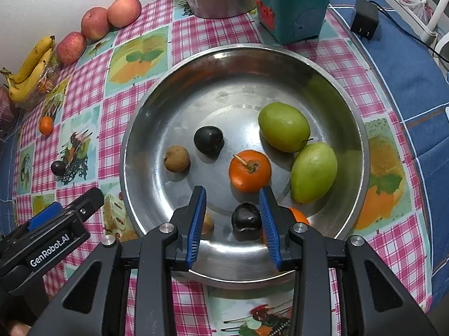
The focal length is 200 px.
Which side of the photo is the black adapter not on, right or left?
Answer: left
If this photo were printed on clear film and viewed from the back, would the black adapter be on the right or left of the orange at column 250, row 173?
Answer: left
Trimming the image upward from its lower edge, which of the black adapter or the orange at column 250, row 173 is the last to be trimmed off?
Answer: the black adapter
If y increases upward from the bottom of the image, is the y of the orange at column 250, row 173 minus the y of the black adapter positive or negative?
Answer: negative
